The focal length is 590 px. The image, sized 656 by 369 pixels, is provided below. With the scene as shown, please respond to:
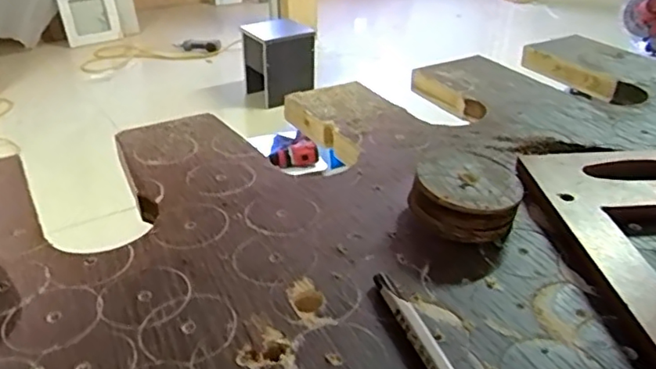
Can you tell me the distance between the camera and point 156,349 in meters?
0.203

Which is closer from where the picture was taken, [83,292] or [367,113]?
[83,292]

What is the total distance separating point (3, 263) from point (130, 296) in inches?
2.54

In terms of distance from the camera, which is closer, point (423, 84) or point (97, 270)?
point (97, 270)

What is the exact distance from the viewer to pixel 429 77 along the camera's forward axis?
429 mm

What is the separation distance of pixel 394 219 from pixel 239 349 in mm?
99

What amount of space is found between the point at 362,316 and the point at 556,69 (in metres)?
0.325

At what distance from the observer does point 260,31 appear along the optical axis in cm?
288.0

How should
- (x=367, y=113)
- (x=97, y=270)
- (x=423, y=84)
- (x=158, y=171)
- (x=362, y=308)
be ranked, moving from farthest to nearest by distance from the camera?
(x=423, y=84) → (x=367, y=113) → (x=158, y=171) → (x=97, y=270) → (x=362, y=308)

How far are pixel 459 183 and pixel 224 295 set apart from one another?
0.111 meters

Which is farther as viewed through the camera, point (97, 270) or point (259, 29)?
point (259, 29)

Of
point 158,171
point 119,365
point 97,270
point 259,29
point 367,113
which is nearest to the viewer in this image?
point 119,365

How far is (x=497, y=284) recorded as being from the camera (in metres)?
0.229

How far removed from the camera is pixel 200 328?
8.35 inches

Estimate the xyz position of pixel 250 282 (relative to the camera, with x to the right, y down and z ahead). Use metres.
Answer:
(-0.031, 0.039, 0.234)

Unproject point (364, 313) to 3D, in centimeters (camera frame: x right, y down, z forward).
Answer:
(1.3, 4.8, 21.7)

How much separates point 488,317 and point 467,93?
21.7 centimetres

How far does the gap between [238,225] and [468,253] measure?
0.102 metres

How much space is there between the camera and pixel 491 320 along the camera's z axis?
0.214 m

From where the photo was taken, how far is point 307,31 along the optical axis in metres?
2.672

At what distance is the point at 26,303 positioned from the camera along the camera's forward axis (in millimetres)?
225

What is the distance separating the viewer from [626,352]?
19.9 centimetres

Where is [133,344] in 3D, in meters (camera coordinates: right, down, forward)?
(-0.068, 0.056, 0.206)
